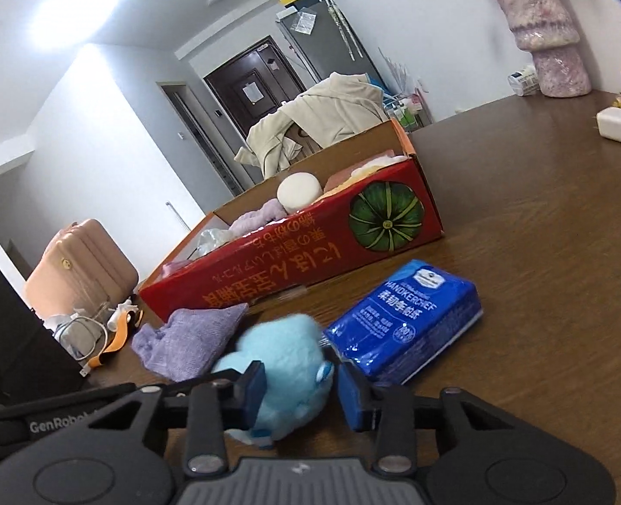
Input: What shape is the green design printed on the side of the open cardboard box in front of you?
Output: Round, like a segmented disc
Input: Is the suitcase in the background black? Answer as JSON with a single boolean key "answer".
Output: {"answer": false}
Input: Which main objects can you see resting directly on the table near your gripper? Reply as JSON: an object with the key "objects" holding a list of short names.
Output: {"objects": ["red cardboard box", "blue tissue pack", "light blue plush toy", "greyish-purple cloth"]}
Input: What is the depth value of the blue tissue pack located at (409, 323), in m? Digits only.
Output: 0.150
